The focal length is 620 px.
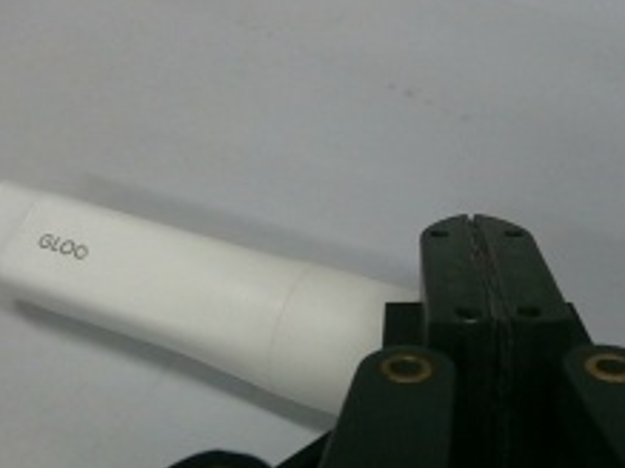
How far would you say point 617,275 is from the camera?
4.59 inches

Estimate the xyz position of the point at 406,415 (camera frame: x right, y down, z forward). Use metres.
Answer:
(0.009, 0.018, 0.060)

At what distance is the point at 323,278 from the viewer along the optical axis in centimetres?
9.5

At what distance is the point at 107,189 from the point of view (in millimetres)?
152

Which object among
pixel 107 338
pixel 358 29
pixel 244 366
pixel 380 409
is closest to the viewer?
pixel 380 409

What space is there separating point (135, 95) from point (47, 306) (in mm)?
58

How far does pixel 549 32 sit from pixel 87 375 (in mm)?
130

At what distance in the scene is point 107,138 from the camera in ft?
0.520

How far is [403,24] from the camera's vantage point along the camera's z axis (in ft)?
0.514

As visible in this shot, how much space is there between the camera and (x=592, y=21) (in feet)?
0.476

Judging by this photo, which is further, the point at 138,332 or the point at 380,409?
the point at 138,332

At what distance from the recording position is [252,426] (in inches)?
4.74

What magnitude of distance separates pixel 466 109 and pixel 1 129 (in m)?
0.114

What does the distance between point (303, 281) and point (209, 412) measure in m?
0.043

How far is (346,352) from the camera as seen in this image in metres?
0.088

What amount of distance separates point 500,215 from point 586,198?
0.74 inches

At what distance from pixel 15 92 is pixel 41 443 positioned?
0.090 metres

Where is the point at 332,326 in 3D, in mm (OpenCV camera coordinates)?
(3, 13, 89)

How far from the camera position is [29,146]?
0.162m

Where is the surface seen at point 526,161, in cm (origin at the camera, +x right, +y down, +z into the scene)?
(4.8, -1.6, 13.2)

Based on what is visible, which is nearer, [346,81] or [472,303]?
[472,303]

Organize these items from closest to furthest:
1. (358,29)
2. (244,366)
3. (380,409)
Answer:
(380,409)
(244,366)
(358,29)
